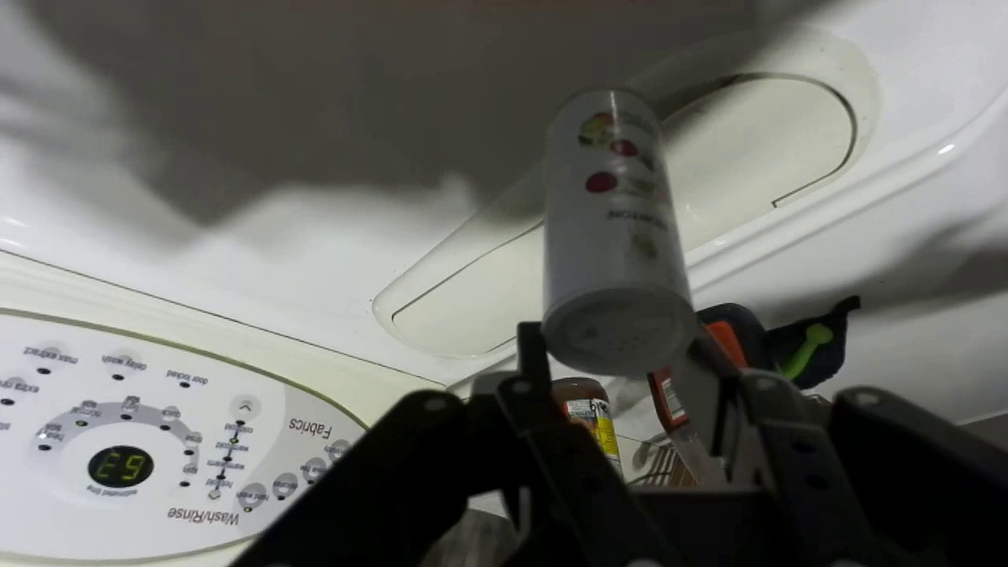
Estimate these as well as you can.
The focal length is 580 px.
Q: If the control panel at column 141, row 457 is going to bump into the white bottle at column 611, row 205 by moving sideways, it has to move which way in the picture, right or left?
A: Right
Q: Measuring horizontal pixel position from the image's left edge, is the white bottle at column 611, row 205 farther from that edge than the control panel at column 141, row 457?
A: Yes
